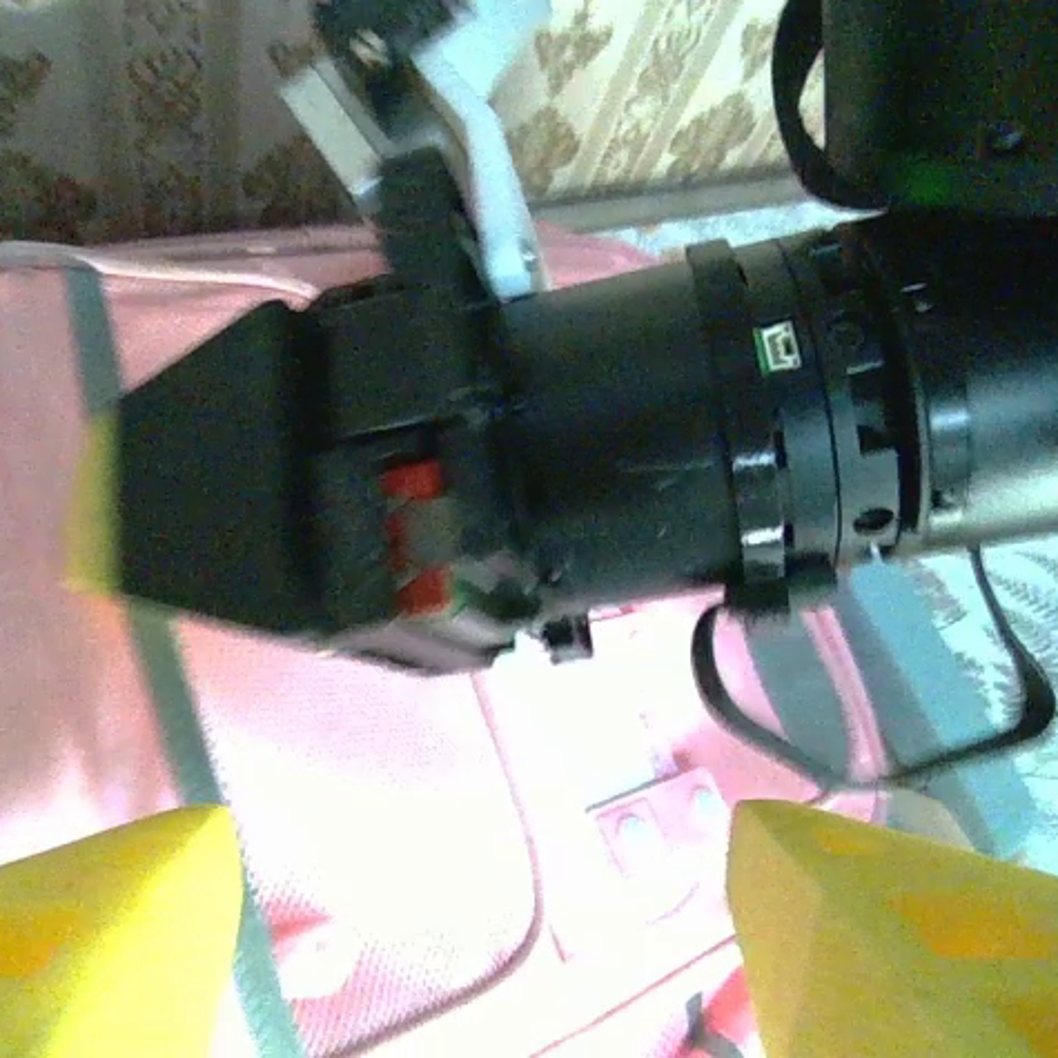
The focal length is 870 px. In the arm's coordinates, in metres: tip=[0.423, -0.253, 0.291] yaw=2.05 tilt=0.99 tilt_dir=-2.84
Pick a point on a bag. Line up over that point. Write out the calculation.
Bag: pixel (486, 856)
Spot straight below the gripper: (329, 942)
Gap right in the picture ≈ 0.044 m
Gap up in the picture ≈ 0.024 m
Picture right, in the arm's axes = (cos(yaw), sin(yaw)) = (cos(2.05), sin(2.05)) = (-0.461, 0.887)
Picture up, in the arm's axes = (-sin(yaw), cos(yaw)) = (-0.887, -0.461)
Move = gap right · picture right + gap up · picture up = 0.044 · (-0.461, 0.887) + 0.024 · (-0.887, -0.461) = (-0.042, 0.028) m
Goal = tip + move = (0.423, -0.253) + (-0.042, 0.028) = (0.381, -0.225) m
Length of the move = √((-0.042)² + 0.028²) = 0.050 m
Lined up already (within 0.02 m)? 0.050 ≥ 0.02, so no
